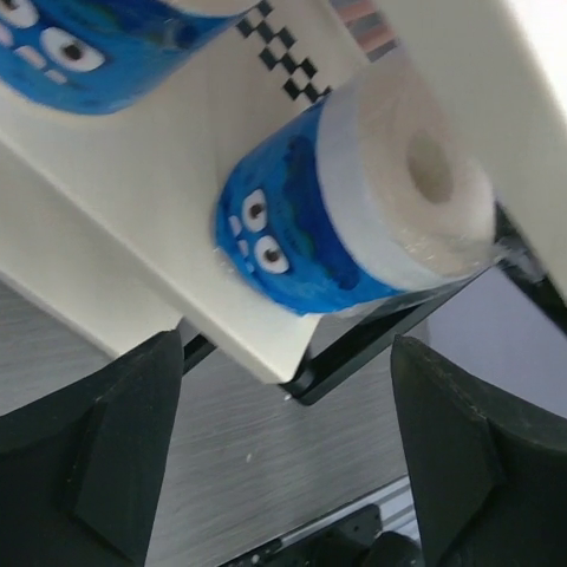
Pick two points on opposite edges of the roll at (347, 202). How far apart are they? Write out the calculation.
Real span ≈ 10.1 cm
Endpoints: (292, 120), (407, 292)
Span in pixels = √((407 − 292)² + (292 − 120)²) = 207 px
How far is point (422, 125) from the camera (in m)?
0.232
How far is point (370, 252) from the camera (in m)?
0.225
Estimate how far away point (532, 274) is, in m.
0.217
